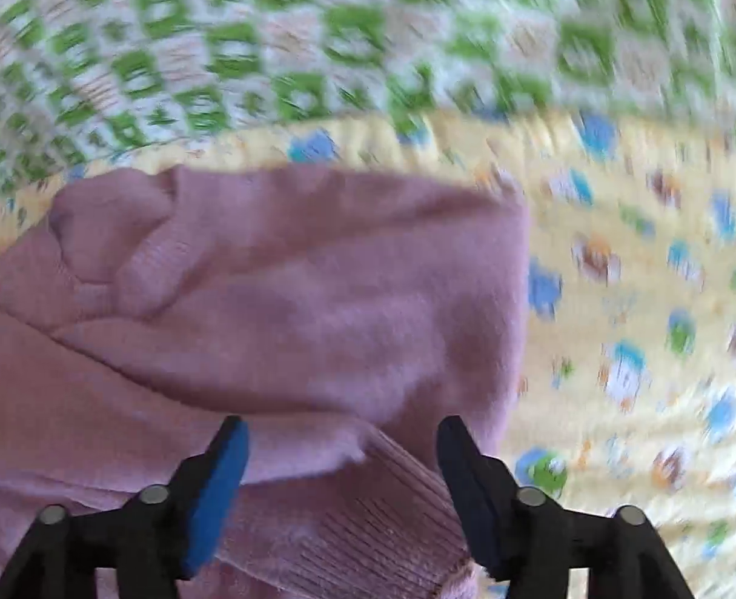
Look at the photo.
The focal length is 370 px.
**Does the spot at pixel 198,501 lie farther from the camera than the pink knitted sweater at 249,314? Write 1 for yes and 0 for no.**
0

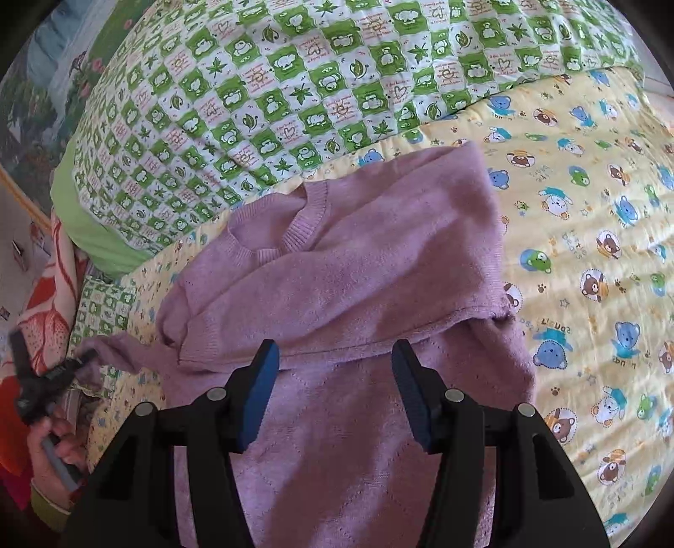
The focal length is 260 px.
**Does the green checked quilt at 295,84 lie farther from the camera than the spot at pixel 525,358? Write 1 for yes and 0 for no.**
1

